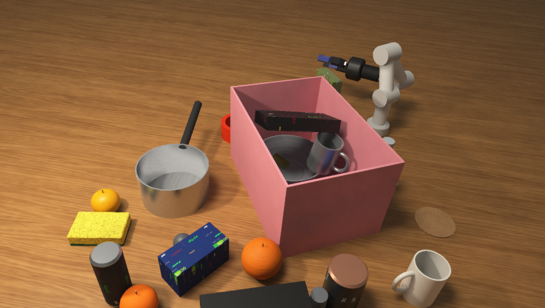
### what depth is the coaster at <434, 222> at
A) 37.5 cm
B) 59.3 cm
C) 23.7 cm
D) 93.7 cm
D)

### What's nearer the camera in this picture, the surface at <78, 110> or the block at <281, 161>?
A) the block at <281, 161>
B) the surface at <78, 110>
A)

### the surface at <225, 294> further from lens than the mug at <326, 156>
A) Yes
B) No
B)

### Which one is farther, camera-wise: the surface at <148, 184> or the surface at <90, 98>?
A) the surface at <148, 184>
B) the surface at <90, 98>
B)

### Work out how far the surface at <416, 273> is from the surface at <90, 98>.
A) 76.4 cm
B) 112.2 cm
B)

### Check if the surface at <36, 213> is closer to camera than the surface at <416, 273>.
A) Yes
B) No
B)

